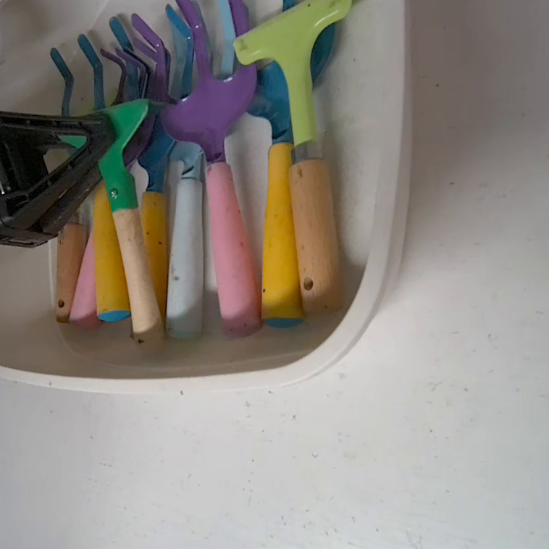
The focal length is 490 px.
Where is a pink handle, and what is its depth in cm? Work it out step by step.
Position in the image: (236, 278)
Endpoints: (218, 163), (245, 335)
Size in pixels = √((245 - 218)² + (335 - 163)²) = 174 px
Physical size ≈ 10.5 cm
Depth = focal length · physical size / size in pixels = 490 · 10.5 / 174 = 29.6 cm
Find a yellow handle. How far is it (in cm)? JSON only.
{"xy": [285, 314], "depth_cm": 28.7}
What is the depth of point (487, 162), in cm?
24.3
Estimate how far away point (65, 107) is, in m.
0.408
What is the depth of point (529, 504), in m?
0.230
